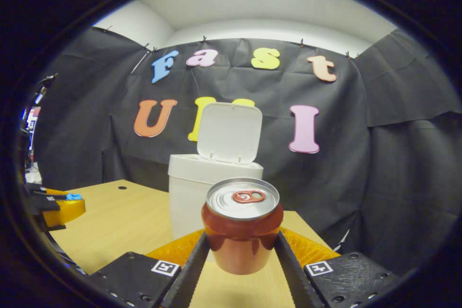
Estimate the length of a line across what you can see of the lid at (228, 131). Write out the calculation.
Actual size ≈ 19.2 cm
Edge pixels: (199, 128), (259, 136)
Size in pixels = √((259 − 199)² + (136 − 128)²) = 61 px
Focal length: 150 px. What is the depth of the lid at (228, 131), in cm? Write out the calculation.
Distance from the camera = focal length × actual size ÷ size in pixels = 150 × 19.2 ÷ 61 = 47.2 cm
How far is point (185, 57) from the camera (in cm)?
81.8
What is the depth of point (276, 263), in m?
0.34
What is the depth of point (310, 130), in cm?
74.2
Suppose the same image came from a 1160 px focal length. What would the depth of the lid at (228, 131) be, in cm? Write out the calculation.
Distance from the camera = focal length × actual size ÷ size in pixels = 1160 × 19.2 ÷ 61 = 365.1 cm
